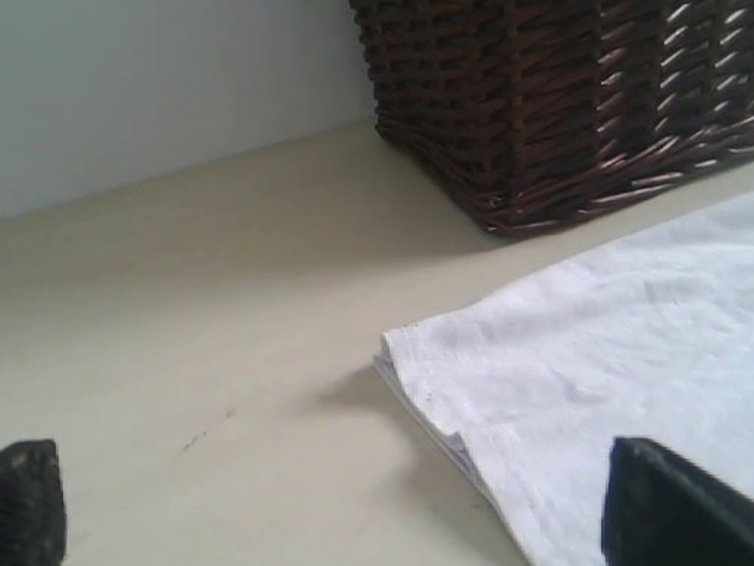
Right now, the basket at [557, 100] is 35.9 cm from the gripper tips.
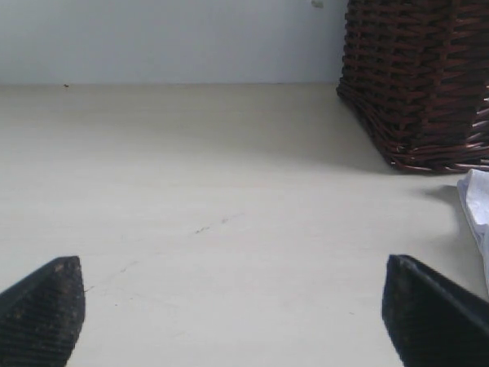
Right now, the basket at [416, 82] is 36.1 cm from the gripper tips.
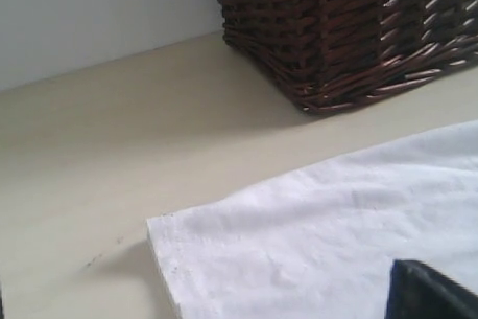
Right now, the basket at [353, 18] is 36.0 cm from the gripper tips.
